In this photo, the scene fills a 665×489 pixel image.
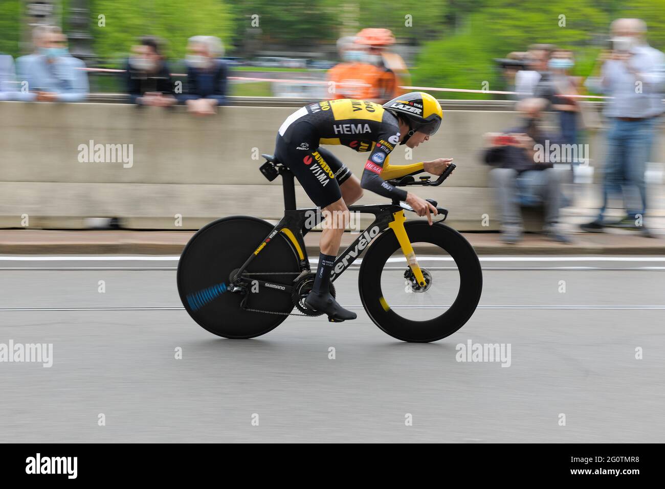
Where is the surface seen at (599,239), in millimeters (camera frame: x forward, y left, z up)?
(9328, -2776, 56)

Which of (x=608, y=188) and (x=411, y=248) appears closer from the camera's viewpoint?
(x=411, y=248)

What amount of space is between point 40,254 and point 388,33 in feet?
13.1

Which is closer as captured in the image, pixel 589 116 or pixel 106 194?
pixel 106 194

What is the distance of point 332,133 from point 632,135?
5.26 metres

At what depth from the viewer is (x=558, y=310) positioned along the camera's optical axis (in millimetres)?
6754

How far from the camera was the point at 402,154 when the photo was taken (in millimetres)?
9195

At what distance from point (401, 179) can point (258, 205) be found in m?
3.82

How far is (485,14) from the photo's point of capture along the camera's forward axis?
6638 centimetres

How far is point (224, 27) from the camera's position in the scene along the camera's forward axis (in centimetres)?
6562

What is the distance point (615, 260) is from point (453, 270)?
3.60 metres

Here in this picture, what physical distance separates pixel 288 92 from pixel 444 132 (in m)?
29.4

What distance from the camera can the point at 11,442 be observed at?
4043mm

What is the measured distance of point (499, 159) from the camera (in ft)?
30.1

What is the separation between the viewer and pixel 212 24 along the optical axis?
62281mm

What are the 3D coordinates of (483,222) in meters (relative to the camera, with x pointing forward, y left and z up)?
(9.47, -1.59, 0.23)

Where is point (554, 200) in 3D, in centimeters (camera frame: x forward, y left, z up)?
(920, -227, 45)

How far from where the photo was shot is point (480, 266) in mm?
5648

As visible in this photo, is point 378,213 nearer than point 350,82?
Yes

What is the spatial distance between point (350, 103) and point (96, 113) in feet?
14.6

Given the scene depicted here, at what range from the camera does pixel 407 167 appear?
561cm

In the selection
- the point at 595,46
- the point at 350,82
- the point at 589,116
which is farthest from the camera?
the point at 595,46

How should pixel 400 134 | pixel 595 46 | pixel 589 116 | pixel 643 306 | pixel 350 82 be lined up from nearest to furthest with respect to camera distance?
pixel 400 134
pixel 643 306
pixel 350 82
pixel 589 116
pixel 595 46
